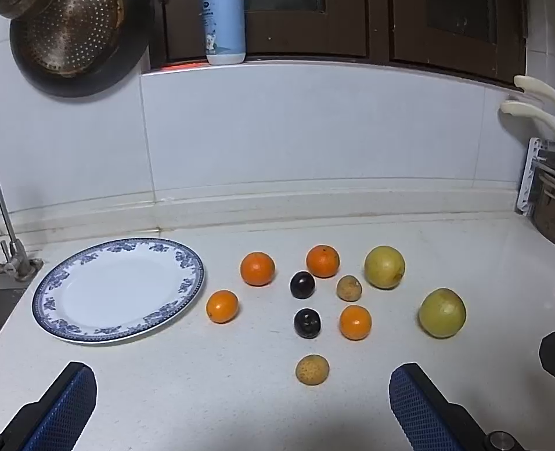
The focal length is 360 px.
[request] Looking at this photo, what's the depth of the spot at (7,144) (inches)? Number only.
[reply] 17.9
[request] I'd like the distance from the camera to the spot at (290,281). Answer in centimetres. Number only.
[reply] 39.6
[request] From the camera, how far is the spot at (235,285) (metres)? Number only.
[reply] 0.417
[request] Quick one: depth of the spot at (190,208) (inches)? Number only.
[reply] 21.7
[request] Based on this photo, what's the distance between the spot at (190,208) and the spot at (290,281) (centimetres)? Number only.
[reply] 23.5
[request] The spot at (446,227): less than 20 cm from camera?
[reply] Nope.
